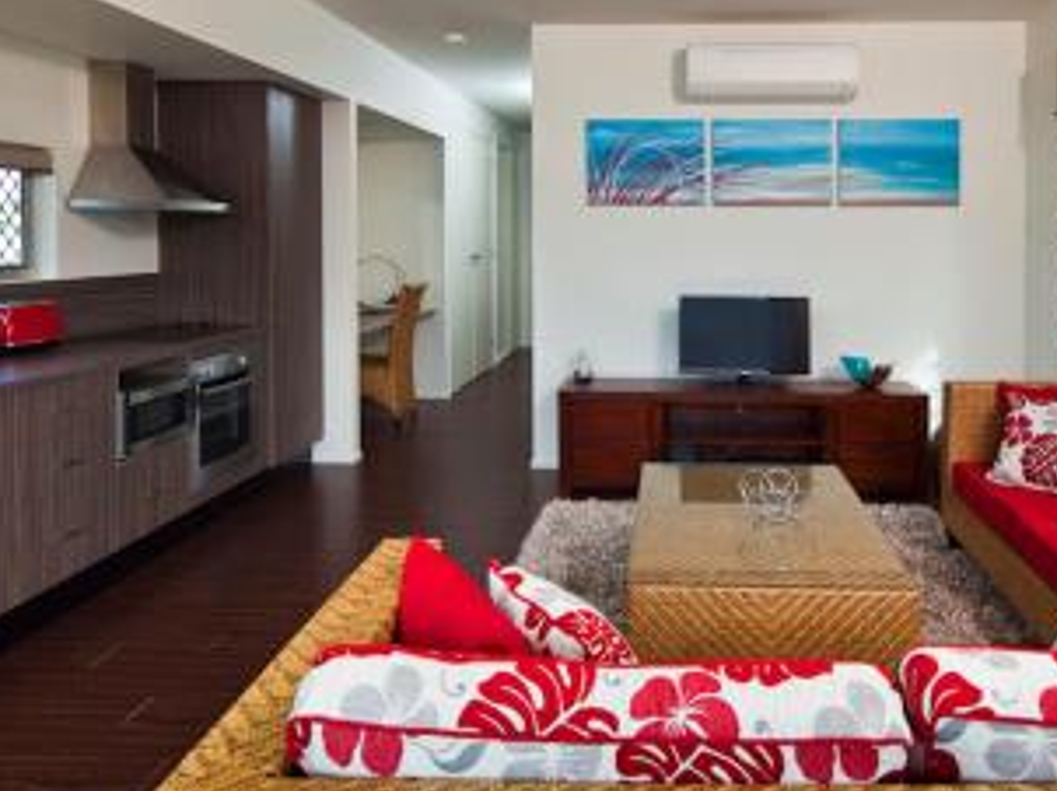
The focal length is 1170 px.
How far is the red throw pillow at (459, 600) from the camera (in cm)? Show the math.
Edge pixels: (393, 641), (527, 641)
True size ≈ 19.9 cm
Size in the image = 527 - 393 = 134 px
Distance = focal length × true size / size in the image = 1170 × 19.9 / 134 = 173.8 cm
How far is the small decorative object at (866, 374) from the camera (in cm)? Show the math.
Edge pixels: (839, 359), (891, 376)
True size ≈ 28.6 cm
Size in the image = √((891 - 839)² + (376 - 359)²) = 55 px
Distance = focal length × true size / size in the image = 1170 × 28.6 / 55 = 608.4 cm
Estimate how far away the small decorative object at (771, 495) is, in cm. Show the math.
Edge pixels: (739, 495), (803, 495)
True size ≈ 22.4 cm
Size in the image = 803 - 739 = 64 px
Distance = focal length × true size / size in the image = 1170 × 22.4 / 64 = 409.5 cm
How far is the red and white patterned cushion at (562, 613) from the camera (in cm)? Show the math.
Edge pixels: (486, 581), (634, 662)
True size ≈ 26.8 cm
Size in the image = √((634 - 486)² + (662 - 581)²) = 169 px
Distance = focal length × true size / size in the image = 1170 × 26.8 / 169 = 185.5 cm
